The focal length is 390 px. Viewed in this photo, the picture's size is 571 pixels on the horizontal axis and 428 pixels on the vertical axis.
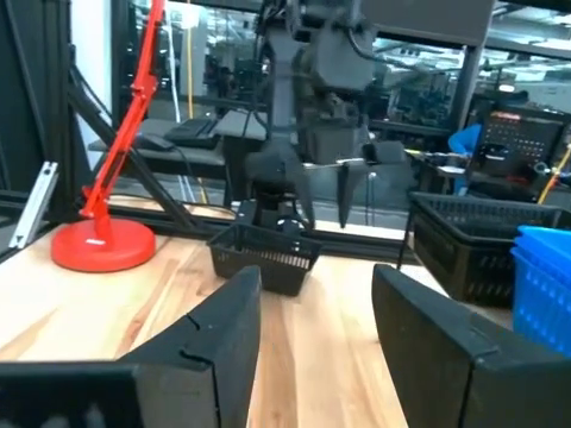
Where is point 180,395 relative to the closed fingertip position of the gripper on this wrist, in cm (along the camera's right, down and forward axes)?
(-2.3, 0.2, -6.4)

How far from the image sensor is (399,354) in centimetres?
8.7

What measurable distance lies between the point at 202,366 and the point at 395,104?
3782mm

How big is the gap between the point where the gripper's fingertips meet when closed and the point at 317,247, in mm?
512

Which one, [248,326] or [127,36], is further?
[127,36]

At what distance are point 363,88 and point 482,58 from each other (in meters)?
3.756

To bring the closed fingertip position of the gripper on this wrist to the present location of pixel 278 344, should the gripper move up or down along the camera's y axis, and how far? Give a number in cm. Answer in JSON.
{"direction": "down", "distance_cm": 13.2}

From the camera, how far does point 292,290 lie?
543mm

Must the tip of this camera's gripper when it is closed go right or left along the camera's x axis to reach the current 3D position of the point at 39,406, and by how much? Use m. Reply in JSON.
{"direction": "left", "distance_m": 0.033}

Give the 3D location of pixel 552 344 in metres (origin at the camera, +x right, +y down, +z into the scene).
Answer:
(0.153, 0.075, 0.219)

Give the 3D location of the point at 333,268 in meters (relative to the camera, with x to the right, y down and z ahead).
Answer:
(0.082, 0.092, 0.659)

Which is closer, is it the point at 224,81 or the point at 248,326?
the point at 248,326

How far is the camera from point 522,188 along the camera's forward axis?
6.995 ft

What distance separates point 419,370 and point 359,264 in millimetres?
624

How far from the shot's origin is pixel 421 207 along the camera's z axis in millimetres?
357

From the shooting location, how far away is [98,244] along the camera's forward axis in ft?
1.845

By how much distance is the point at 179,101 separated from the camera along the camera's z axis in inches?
137.37

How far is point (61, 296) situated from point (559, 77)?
4.199 meters

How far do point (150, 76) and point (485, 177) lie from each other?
1970mm

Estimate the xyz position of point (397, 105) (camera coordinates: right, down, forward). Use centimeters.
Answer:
(103.2, -99.8, 354.5)

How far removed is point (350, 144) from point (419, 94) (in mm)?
3441

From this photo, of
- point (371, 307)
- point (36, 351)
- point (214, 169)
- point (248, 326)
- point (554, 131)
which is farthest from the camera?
point (554, 131)

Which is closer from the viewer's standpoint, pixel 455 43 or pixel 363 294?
pixel 363 294

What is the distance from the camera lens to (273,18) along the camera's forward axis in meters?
0.622

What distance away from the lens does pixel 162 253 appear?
0.619m

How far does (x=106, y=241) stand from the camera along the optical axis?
0.573 meters

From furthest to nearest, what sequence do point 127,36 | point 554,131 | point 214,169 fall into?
point 127,36
point 554,131
point 214,169
